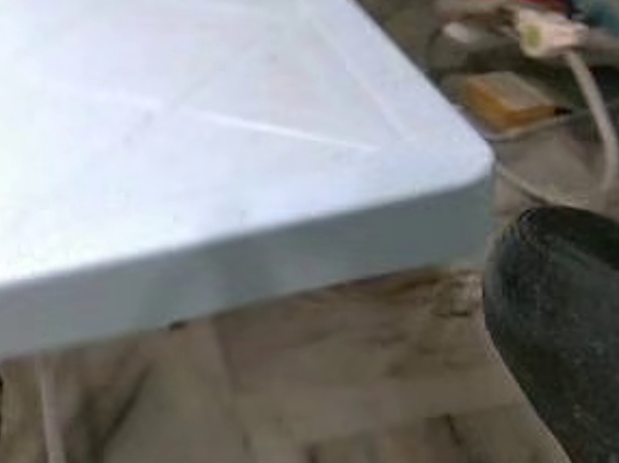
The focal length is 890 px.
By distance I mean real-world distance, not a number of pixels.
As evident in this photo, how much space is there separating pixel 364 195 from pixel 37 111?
186 mm

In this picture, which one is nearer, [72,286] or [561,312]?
[561,312]

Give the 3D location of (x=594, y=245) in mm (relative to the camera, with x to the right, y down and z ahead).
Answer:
(27, 1, 90)

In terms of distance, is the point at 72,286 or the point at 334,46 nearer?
the point at 72,286

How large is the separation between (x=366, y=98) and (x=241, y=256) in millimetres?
120

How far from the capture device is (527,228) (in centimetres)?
10.0

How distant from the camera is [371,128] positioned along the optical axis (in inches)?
16.13

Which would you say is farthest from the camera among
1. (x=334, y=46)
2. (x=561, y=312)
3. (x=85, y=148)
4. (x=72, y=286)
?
(x=334, y=46)

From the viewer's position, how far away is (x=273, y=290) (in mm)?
361

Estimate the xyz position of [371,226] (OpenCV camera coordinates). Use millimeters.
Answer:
(23, -2, 362)

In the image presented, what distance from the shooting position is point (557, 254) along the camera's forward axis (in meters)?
0.094

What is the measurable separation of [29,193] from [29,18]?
185 millimetres

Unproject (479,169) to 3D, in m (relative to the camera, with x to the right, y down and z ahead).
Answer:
(0.069, -0.026, 0.376)

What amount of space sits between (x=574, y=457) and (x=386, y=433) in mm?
1038

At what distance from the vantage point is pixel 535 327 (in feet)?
0.325

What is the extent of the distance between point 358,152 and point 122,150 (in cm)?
11.3

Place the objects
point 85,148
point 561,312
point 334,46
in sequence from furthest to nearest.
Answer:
point 334,46
point 85,148
point 561,312

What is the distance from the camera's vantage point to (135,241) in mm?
357

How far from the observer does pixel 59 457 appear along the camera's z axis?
1022mm

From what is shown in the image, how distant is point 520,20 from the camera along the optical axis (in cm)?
138.0

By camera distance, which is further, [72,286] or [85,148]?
[85,148]

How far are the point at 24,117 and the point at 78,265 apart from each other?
128 millimetres

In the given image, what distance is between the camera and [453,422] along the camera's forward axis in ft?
3.675
